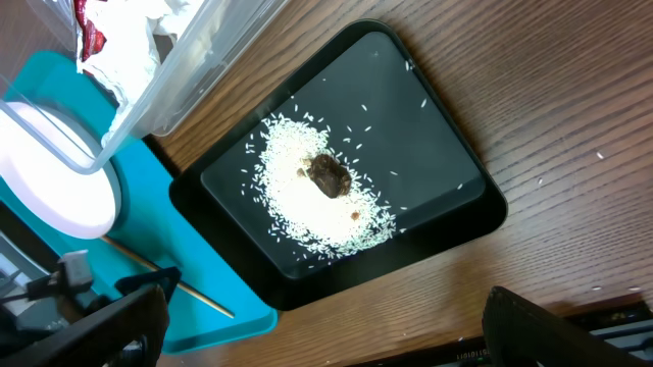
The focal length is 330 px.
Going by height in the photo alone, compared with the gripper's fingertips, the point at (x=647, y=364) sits lower.
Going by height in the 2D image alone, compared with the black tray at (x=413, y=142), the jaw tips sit lower.
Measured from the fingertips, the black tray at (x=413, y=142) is 0.210 metres away.
